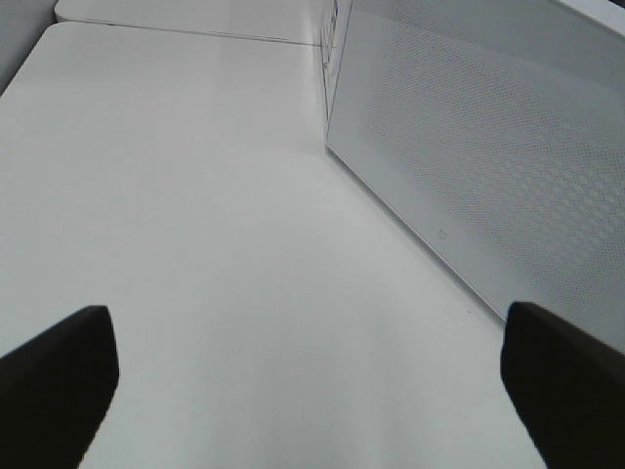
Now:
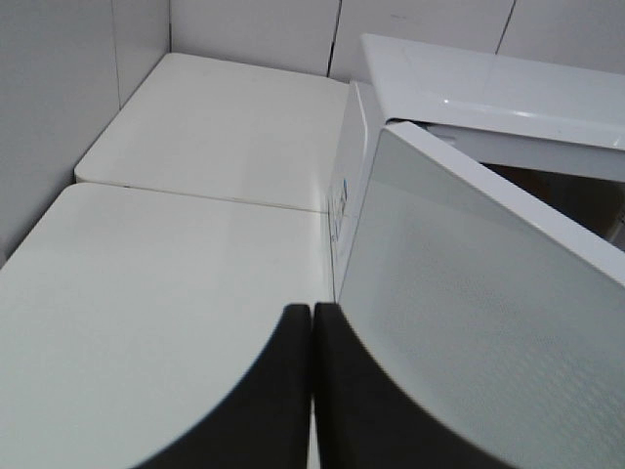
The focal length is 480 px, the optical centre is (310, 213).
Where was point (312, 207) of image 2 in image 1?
[305, 40]
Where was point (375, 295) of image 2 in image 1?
[366, 101]
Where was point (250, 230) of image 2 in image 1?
[241, 63]
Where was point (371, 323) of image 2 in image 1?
[363, 132]
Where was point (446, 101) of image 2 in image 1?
out of view
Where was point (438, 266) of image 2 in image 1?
[427, 52]
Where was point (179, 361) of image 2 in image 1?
[181, 176]
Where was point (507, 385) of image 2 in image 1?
[488, 158]
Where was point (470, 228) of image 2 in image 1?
out of view
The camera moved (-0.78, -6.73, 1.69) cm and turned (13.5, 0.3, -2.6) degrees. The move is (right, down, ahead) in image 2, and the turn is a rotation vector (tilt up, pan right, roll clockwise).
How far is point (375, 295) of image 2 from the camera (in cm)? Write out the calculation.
In image 1: (366, 101)
Lens distortion: small
Without the rotation = (366, 101) rotated by (-13.5, -0.3, 2.6) degrees = (364, 219)
Shift in y = 219 - 295 = -76 px
Pixels from centre = 219 - 213 = 6 px
Depth = (focal length * move down - pixels from centre * move ahead) / shift = (480 * (-6.73) - 6 * 1.69) / (-76) = (-3230.4 - 10.14) / (-76) = -3240.54 / (-76) = 42.6 cm
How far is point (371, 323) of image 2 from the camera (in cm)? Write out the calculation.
In image 1: (363, 132)
Lens distortion: small
Without the rotation = (363, 132) rotated by (-13.5, -0.3, 2.6) degrees = (361, 248)
Shift in y = 248 - 323 = -75 px
Pixels from centre = 248 - 213 = 35 px
Depth = (focal length * move down - pixels from centre * move ahead) / shift = (480 * (-6.73) - 35 * 1.69) / (-75) = (-3230.4 - 59.15) / (-75) = -3289.55 / (-75) = 43.9 cm
